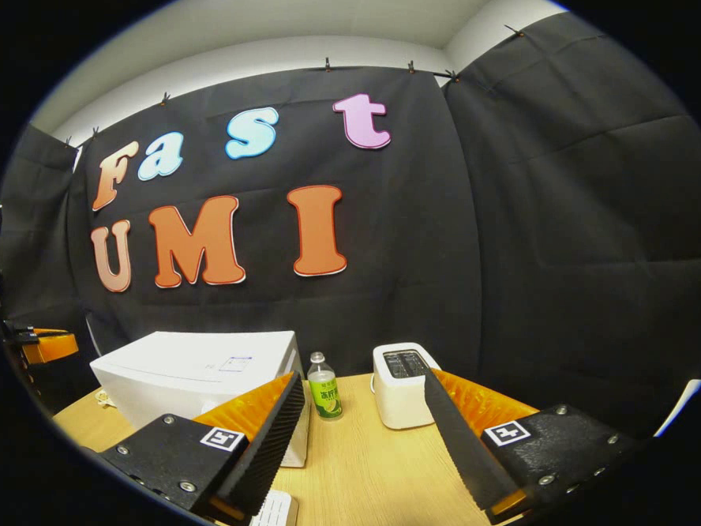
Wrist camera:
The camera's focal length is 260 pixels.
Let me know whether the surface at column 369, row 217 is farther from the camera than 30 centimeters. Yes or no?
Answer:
Yes.
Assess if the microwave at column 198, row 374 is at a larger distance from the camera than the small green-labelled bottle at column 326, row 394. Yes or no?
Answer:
No.
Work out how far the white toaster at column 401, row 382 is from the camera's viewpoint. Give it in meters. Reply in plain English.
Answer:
Measured from the camera, the white toaster at column 401, row 382 is 0.384 meters away.
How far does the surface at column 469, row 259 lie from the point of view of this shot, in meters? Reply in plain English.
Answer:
From where the picture was taken, the surface at column 469, row 259 is about 0.769 meters away.
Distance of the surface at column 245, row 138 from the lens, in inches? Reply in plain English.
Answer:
In this image, the depth of the surface at column 245, row 138 is roughly 27.1 inches.
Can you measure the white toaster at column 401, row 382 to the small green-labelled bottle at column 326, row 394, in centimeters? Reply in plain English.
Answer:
Straight-line distance, the white toaster at column 401, row 382 to the small green-labelled bottle at column 326, row 394: 16.5 centimeters.
